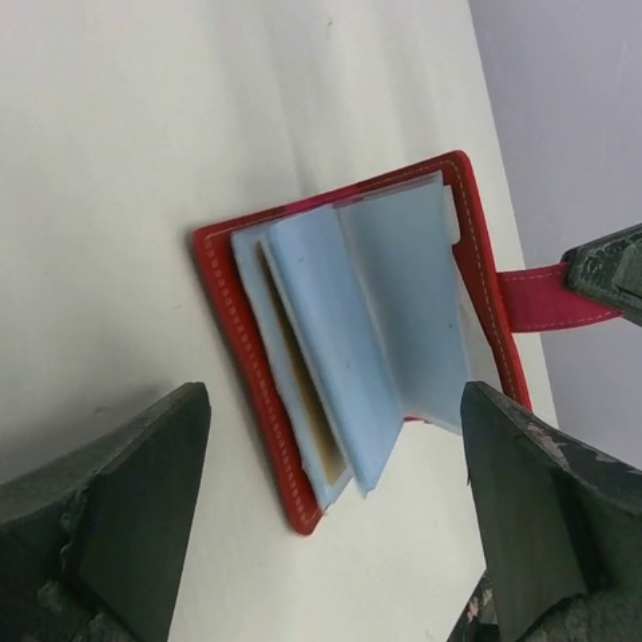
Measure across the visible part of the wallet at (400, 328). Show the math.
Physical span: about 10.4 cm
Endpoints: (246, 384), (564, 270)
Span in pixels = sqrt((564 - 246)^2 + (384 - 270)^2) = 338 px
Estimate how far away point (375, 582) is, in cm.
22.9
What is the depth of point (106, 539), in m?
0.083
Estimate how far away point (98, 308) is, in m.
0.140
